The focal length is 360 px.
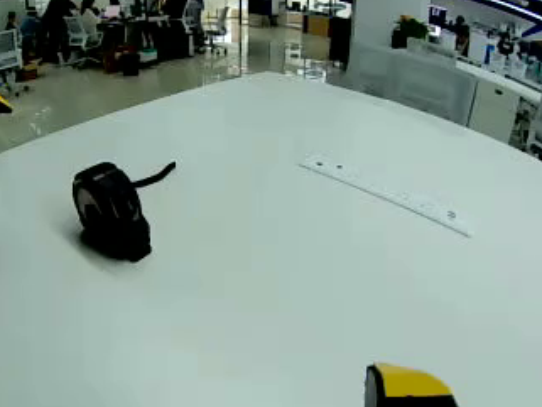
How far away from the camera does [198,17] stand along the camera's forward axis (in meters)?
5.035

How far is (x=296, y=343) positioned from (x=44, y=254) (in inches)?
11.07

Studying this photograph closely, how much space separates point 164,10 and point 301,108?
504.6cm

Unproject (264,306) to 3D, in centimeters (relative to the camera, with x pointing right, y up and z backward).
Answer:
(-0.4, -9.4, -32.2)

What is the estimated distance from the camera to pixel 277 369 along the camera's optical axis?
26.6 centimetres

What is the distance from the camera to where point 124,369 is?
242 millimetres

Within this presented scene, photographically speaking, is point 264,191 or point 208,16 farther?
point 208,16

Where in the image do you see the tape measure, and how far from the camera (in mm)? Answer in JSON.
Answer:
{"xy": [112, 210], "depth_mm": 323}

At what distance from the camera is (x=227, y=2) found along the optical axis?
534.9cm

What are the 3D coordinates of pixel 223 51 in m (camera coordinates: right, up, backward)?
(-0.646, 2.380, -5.230)

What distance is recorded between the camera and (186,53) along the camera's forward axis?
16.462 feet

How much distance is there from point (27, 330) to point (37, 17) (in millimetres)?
6293

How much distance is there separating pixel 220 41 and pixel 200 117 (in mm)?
5300

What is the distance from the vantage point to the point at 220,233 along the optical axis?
405 mm

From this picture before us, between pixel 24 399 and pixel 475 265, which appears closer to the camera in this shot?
pixel 24 399

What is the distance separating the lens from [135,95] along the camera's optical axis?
327.3 cm

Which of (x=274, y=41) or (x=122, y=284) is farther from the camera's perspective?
(x=274, y=41)

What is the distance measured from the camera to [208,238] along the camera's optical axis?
39.5cm
